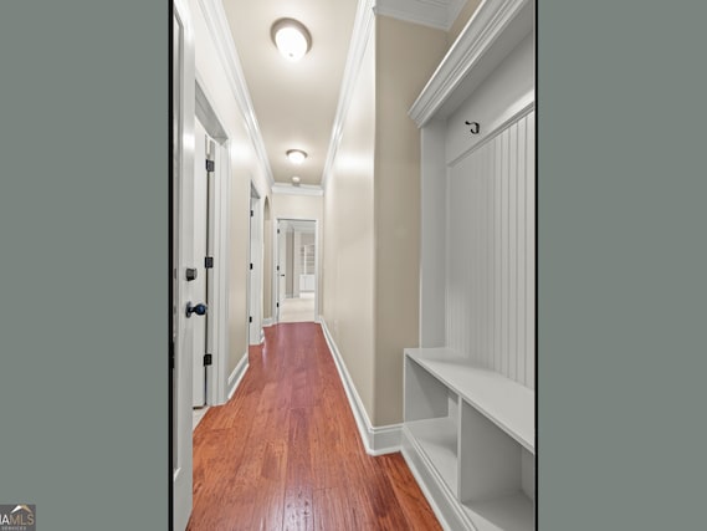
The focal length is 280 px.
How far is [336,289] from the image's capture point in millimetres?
3293

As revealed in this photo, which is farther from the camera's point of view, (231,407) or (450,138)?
(231,407)

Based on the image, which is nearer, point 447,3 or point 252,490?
point 252,490

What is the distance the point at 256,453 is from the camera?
1496mm

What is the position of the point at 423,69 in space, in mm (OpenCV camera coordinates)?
(392, -1108, 1592)

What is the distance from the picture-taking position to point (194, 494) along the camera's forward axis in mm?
1214

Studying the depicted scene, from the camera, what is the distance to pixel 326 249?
15.5 ft

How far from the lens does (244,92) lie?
8.16ft

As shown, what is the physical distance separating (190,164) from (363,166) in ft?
3.56

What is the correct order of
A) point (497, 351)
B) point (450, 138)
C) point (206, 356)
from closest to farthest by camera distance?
point (497, 351)
point (450, 138)
point (206, 356)

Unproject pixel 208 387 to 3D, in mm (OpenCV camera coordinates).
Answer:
(-1051, 880, 2036)

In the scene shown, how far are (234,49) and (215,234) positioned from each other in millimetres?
1353

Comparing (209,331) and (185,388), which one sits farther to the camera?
(209,331)

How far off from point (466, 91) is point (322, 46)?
4.27ft

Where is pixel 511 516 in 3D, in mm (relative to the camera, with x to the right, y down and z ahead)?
(528, 842, 944)

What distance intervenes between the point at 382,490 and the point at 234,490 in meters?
0.65

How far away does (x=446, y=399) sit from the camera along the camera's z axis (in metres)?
1.52

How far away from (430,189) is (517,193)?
55 cm

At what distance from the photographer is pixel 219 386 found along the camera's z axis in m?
2.06

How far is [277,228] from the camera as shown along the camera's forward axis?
17.0 ft

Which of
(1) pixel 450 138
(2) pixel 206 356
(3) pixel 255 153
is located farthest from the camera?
(3) pixel 255 153

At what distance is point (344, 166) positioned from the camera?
103 inches

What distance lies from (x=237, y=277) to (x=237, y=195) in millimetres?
712
